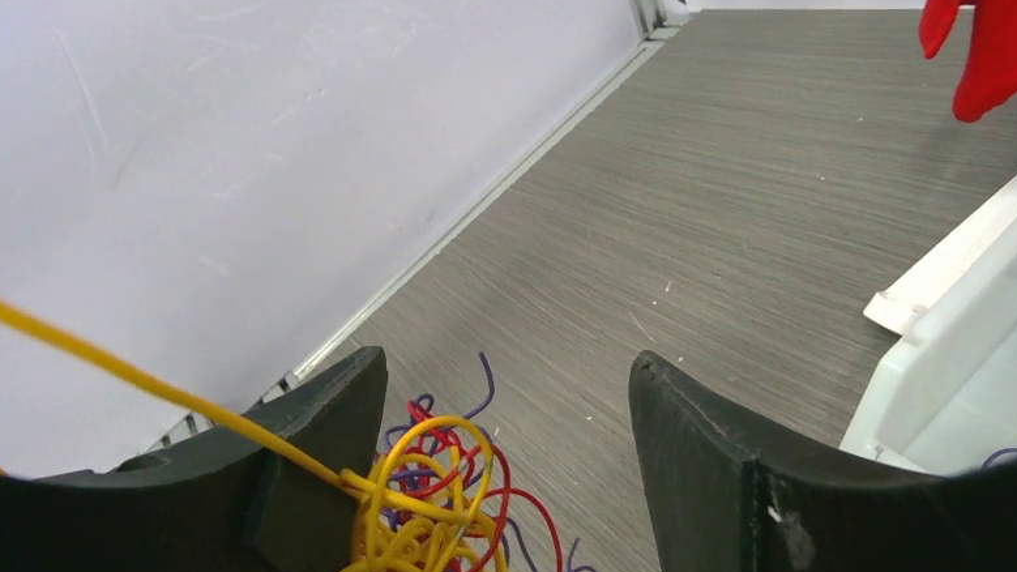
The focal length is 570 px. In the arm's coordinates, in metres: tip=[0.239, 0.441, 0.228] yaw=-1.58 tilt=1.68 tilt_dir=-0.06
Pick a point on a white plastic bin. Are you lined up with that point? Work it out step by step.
White plastic bin: at (970, 395)
Going straight down, the gripper lands: below the image
Error right in the image ≈ 0.168 m
Error up in the image ≈ 0.077 m
Image right, in the arm's axes = (cos(yaw), sin(yaw)) = (cos(-1.58), sin(-1.58)) = (-0.009, -1.000)
Image up, in the arm's axes = (-sin(yaw), cos(yaw)) = (1.000, -0.009)
Move = error right * image right + error up * image up = 0.168 * (-0.009, -1.000) + 0.077 * (1.000, -0.009) = (0.075, -0.169) m
New position = tip + move = (0.239, 0.441) + (0.075, -0.169) = (0.314, 0.272) m
Length of the move = sqrt(0.075^2 + (-0.169)^2) = 0.185 m
Lined up (within 0.02 m)? 0.185 >= 0.02, so no
